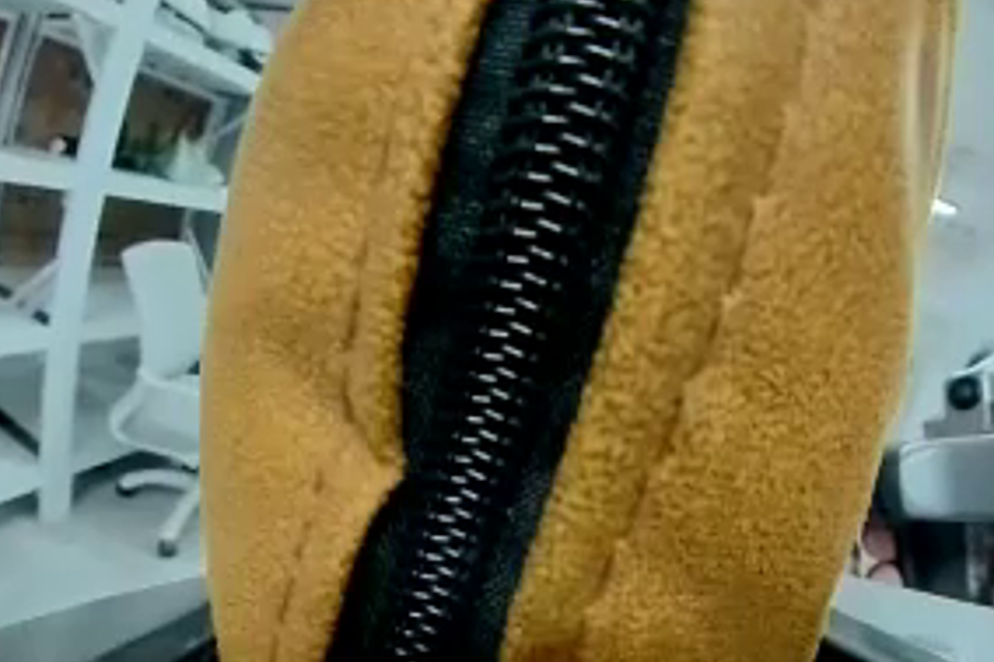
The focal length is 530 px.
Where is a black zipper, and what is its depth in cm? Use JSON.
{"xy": [533, 187], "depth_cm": 6.9}
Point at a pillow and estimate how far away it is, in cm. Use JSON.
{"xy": [586, 113], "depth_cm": 6.8}
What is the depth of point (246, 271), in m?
0.07
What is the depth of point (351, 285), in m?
0.07
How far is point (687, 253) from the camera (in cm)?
6.6
